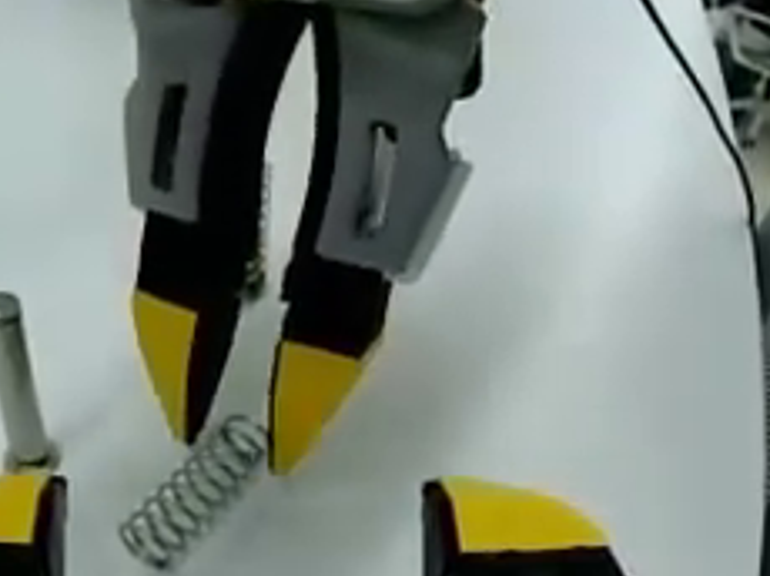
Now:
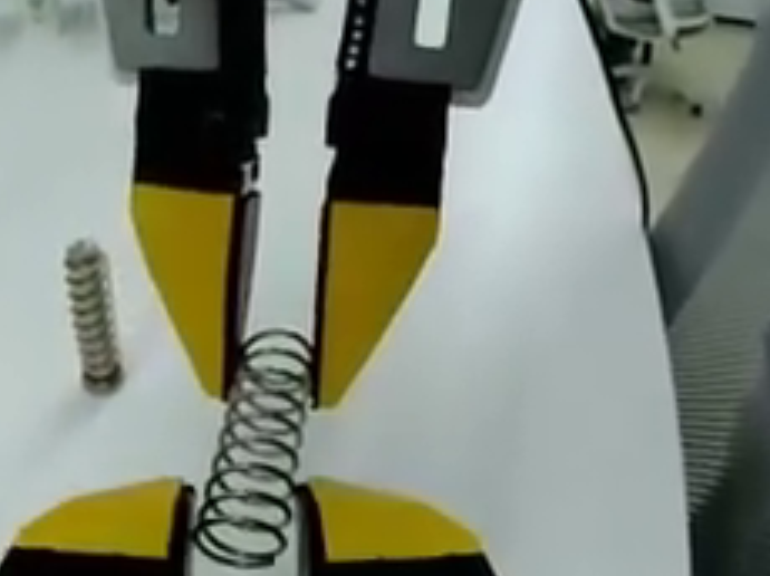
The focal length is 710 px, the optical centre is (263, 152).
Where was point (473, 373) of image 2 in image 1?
[585, 335]
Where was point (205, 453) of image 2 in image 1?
hidden
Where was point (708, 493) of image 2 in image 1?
out of view
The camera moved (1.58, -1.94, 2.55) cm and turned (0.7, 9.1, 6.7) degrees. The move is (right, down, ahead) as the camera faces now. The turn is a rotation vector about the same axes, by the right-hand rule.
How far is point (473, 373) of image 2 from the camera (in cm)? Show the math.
In image 1: (585, 335)
Lens distortion: too large to triangulate
Estimated depth ≈ 25.1 cm
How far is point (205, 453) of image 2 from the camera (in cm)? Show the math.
In image 1: hidden, so can't triangulate
Estimated depth ≈ 21.7 cm
